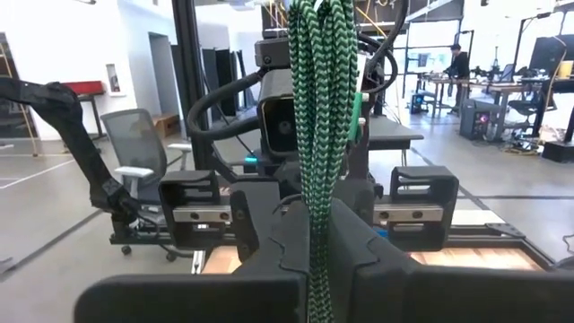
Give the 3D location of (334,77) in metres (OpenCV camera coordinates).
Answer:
(0.015, -0.026, 0.088)

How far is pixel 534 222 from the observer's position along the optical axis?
2.37 meters

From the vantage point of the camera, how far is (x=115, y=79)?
525.3 cm

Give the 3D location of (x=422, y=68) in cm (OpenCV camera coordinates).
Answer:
(249.2, -172.2, 521.7)

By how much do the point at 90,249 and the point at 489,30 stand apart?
6029mm

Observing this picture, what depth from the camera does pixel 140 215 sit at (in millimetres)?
771

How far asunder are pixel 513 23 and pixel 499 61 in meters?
0.55

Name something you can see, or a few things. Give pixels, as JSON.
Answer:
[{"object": "cable", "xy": [316, 223]}]

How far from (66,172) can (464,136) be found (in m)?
6.19

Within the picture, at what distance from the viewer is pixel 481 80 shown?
465.6 centimetres

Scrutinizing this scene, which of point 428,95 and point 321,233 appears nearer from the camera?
point 321,233

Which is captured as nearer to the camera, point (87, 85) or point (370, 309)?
point (370, 309)

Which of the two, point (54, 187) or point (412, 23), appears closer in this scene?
point (54, 187)

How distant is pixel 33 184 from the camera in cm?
365.3

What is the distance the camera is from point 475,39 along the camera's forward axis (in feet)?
15.57

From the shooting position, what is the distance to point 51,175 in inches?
154.47

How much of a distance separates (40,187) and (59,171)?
0.59 meters

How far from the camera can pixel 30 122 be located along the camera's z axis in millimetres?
5218
